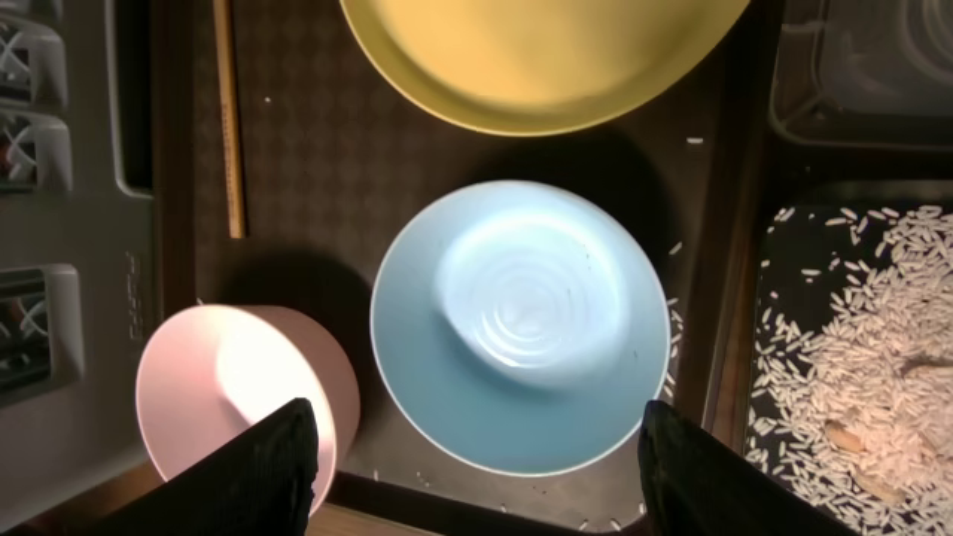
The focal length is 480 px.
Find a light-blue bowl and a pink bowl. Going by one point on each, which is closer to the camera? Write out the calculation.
Light-blue bowl: pixel (521, 311), depth ≈ 23.5 cm
Pink bowl: pixel (236, 359), depth ≈ 28.7 cm
Comparison: 23.5 < 28.7
Answer: light-blue bowl
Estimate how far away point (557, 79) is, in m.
0.216
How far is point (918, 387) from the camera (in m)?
0.193
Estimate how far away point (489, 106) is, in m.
0.224
